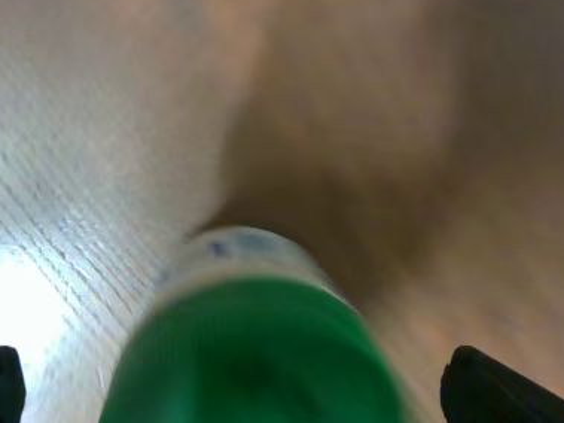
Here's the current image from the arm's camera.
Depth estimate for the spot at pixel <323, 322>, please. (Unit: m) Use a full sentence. The estimated depth of the spot at pixel <323, 322> from the camera is 0.104 metres.
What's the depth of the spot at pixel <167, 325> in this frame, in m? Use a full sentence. The spot at pixel <167, 325> lies at roughly 0.103 metres from the camera.
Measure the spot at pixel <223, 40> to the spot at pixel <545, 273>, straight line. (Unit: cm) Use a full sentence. The spot at pixel <223, 40> and the spot at pixel <545, 273> are 15.4 centimetres apart.
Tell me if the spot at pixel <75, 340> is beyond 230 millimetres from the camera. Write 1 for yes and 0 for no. 0
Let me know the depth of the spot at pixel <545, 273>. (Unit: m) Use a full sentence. In this image, the depth of the spot at pixel <545, 273> is roughly 0.203 metres.
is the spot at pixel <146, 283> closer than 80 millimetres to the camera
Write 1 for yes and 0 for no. 0
